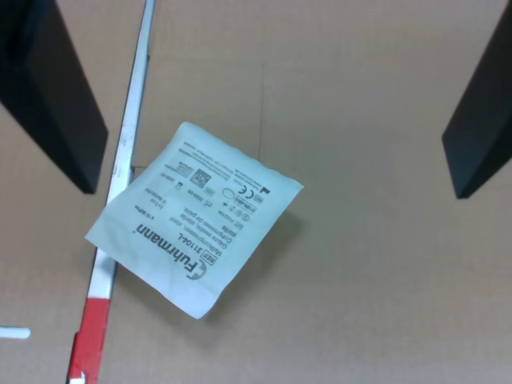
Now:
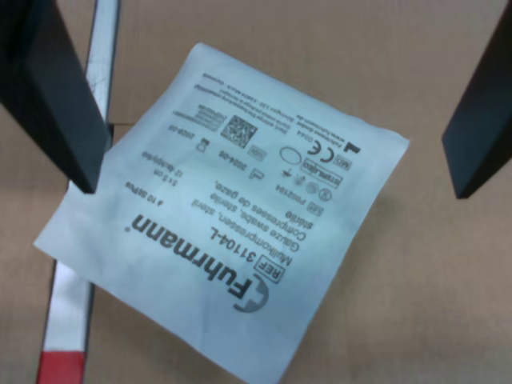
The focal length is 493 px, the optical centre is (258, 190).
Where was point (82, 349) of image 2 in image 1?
[108, 297]
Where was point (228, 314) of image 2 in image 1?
[183, 279]
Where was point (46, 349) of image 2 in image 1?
[88, 296]
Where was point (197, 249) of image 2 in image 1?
[170, 244]
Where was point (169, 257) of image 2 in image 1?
[154, 248]
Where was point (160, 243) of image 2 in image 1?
[150, 240]
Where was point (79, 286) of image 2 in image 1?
[109, 262]
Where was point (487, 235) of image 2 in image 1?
[359, 244]
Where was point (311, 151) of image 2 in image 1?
[240, 191]
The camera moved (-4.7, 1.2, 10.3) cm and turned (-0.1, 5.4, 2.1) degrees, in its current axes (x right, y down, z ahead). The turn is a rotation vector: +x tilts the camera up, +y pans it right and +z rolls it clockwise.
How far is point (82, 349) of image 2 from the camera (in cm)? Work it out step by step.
Same point in image 1: (108, 297)
Lens distortion: small
Corrected for the turn = (108, 297) rotated by (0.1, -5.4, -2.1) degrees = (60, 306)
Parallax in y = 306 - 349 = -43 px
Pixels from centre = 306 - 190 = 116 px
Depth = (focal length * move down - pixels from centre * move ahead) / parallax = (493 * 1.2 - 116 * 10.3) / (-43) = (591.6 - 1194.8) / (-43) = -603.2 / (-43) = 14.0 cm
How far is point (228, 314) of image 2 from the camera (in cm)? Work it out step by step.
Same point in image 1: (183, 279)
Lens distortion: small
Corrected for the turn = (183, 279) rotated by (0.1, -5.4, -2.1) degrees = (138, 283)
Parallax in x = 138 - 228 = -90 px
Pixels from centre = 138 - 258 = -120 px
Depth = (focal length * move right - pixels from centre * move ahead) / parallax = (493 * (-4.7) - (-120) * 10.3) / (-90) = (-2317.1 - (-1236)) / (-90) = -1081.1 / (-90) = 12.0 cm
